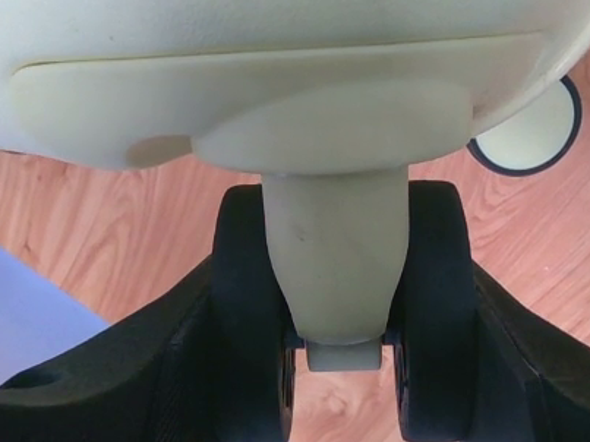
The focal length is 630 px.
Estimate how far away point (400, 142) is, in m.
0.083
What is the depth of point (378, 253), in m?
0.101
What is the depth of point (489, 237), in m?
0.368
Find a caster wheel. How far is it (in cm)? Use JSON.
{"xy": [255, 376], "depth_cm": 10.8}
